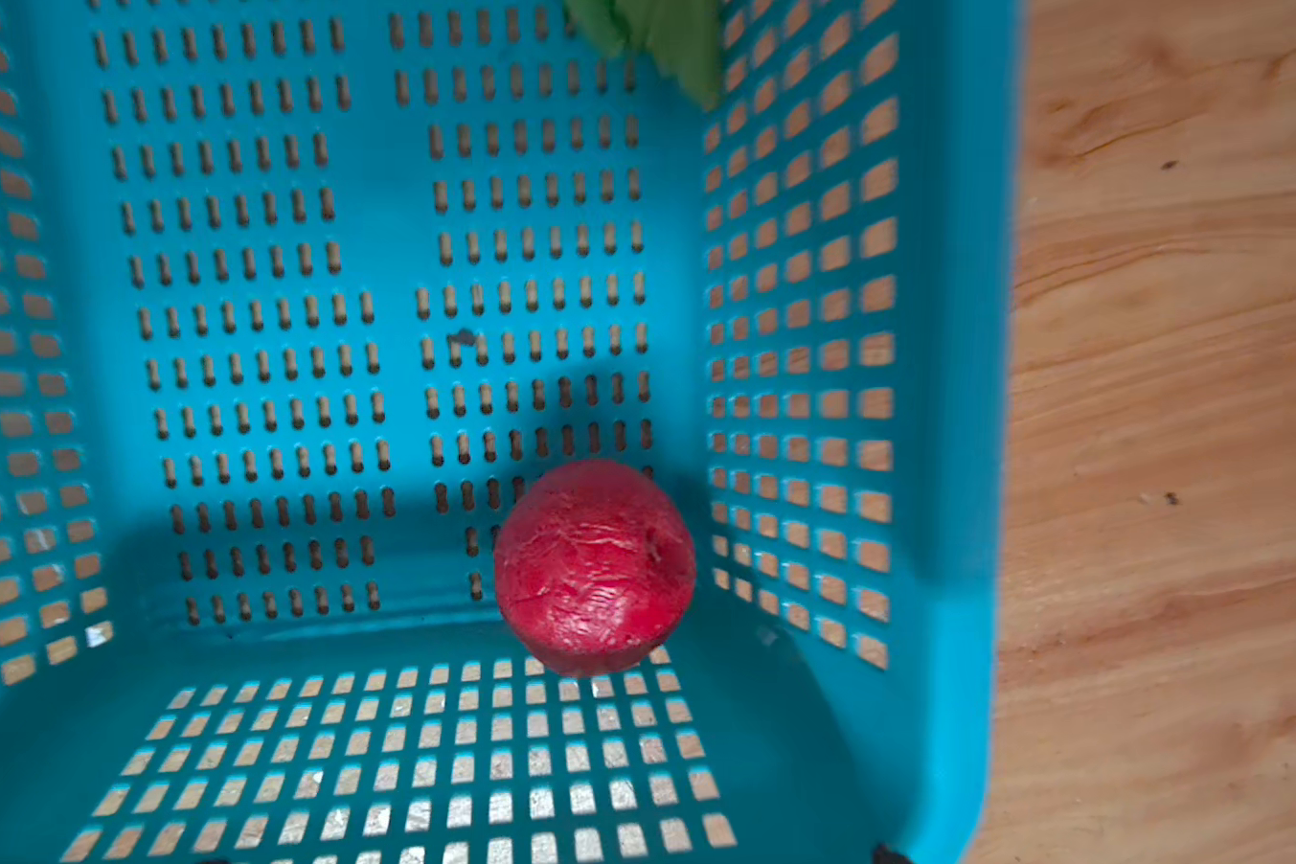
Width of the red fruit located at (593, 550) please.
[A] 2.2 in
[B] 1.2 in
[A] 2.2 in
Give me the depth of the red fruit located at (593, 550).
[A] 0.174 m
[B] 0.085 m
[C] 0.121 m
[A] 0.174 m
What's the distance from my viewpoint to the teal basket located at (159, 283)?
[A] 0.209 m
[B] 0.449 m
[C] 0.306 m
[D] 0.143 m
[A] 0.209 m
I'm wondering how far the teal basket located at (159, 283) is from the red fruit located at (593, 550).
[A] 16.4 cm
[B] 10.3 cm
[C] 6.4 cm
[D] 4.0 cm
[A] 16.4 cm
